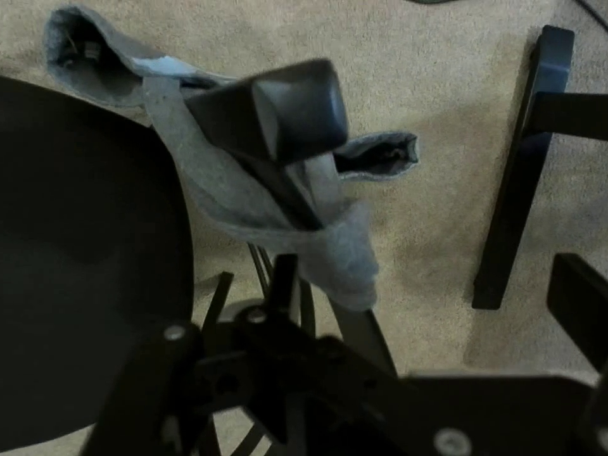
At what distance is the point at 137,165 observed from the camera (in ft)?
1.804

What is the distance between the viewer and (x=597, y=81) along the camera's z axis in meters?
1.064

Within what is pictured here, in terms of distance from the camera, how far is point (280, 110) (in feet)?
0.410

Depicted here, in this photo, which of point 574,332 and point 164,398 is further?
point 574,332

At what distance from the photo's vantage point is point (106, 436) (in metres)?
0.082

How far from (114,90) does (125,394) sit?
0.340m

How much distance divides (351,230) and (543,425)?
0.089 m

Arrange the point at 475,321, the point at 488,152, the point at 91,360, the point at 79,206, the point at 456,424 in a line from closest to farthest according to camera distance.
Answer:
the point at 456,424
the point at 79,206
the point at 91,360
the point at 488,152
the point at 475,321

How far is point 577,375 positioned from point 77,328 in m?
1.367

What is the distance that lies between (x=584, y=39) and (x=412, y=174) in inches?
19.81

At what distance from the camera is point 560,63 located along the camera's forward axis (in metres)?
0.967

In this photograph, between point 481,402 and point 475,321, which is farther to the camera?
point 475,321

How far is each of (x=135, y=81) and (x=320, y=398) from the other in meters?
0.361

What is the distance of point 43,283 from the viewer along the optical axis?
549 mm

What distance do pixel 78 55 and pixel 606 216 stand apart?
4.168 feet

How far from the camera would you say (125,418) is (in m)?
0.086

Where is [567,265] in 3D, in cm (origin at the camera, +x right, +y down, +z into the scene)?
(8.3, 1.2, 14.1)

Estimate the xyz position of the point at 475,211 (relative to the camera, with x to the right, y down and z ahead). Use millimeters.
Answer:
(425, -42, 1121)

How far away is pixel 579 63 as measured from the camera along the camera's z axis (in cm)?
104.5

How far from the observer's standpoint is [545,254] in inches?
46.78

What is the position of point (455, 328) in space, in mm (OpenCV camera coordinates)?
(405, 269, 1217)

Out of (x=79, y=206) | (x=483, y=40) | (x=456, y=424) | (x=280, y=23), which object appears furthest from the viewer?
(x=483, y=40)

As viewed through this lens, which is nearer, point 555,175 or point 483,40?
point 483,40
